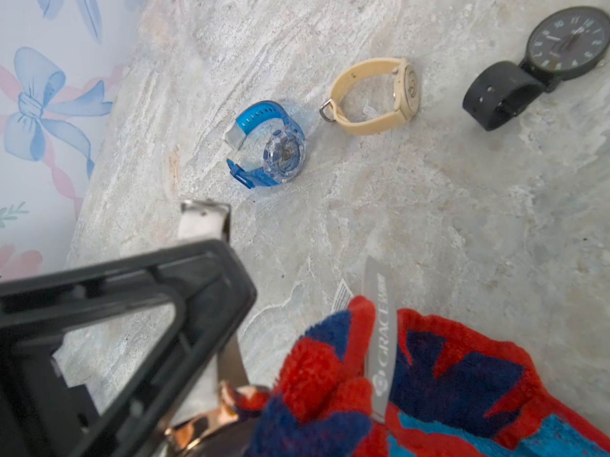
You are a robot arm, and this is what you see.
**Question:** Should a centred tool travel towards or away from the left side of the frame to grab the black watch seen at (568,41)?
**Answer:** Away from.

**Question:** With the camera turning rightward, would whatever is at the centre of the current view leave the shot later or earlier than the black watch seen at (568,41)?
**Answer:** Earlier.

